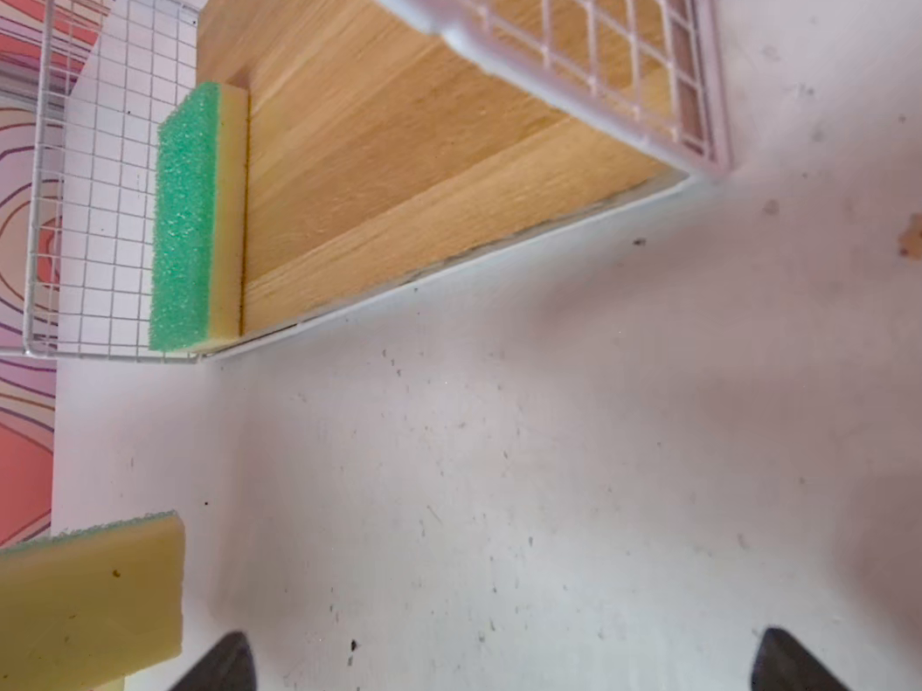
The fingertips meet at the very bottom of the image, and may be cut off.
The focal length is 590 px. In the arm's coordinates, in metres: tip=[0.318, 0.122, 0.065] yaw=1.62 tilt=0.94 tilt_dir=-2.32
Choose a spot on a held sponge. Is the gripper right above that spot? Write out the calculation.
Held sponge: at (32, 624)
Where the gripper would land: (669, 596)
Error right in the picture ≈ -0.265 m
Error up in the picture ≈ -0.046 m
Picture right, in the arm's axes = (cos(yaw), sin(yaw)) = (cos(1.62), sin(1.62)) = (-0.049, 0.999)
Picture up, in the arm's axes = (-sin(yaw), cos(yaw)) = (-0.999, -0.049)
Move = error right × picture right + error up × picture up = -0.265 × (-0.049, 0.999) + (-0.046) × (-0.999, -0.049) = (0.059, -0.262) m
New position = tip + move = (0.318, 0.122) + (0.059, -0.262) = (0.377, -0.140) m
Distance to move = √(0.059² + (-0.262)²) = 0.269 m
Lined up (within 0.02 m)? 0.269 ≥ 0.02, so no
